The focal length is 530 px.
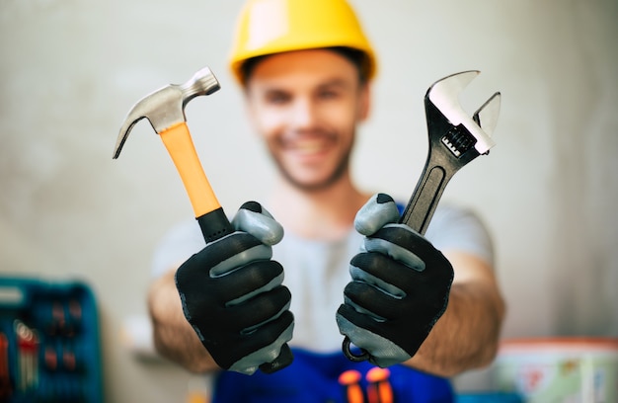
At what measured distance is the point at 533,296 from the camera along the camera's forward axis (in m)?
1.26

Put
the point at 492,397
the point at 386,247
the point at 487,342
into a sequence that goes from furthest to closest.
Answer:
the point at 492,397, the point at 487,342, the point at 386,247

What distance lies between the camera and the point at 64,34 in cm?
126

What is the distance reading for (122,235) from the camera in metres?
1.29

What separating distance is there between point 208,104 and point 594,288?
102 cm

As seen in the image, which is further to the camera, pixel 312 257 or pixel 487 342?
pixel 312 257

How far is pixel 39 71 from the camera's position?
50.1 inches

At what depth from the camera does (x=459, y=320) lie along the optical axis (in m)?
0.86

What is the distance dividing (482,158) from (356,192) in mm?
309

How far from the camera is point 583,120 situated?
1.26m

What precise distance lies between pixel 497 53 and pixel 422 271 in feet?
2.75

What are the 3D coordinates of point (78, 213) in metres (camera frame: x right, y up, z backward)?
(-0.56, -0.03, -1.30)

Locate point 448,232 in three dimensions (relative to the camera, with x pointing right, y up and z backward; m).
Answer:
(0.28, -0.06, -1.07)

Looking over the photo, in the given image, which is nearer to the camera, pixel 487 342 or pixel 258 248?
pixel 258 248

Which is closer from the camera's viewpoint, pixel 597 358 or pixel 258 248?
pixel 258 248

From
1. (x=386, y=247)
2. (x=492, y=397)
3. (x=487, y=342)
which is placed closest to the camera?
(x=386, y=247)

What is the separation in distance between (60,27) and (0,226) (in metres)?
0.51

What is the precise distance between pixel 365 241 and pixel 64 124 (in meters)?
0.99

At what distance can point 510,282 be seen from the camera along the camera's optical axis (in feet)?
4.13

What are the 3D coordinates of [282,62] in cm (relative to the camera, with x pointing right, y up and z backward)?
(-5, 28, -105)

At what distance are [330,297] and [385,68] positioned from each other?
21.2 inches

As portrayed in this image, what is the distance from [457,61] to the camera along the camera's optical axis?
1222 mm

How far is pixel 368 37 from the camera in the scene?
1225mm
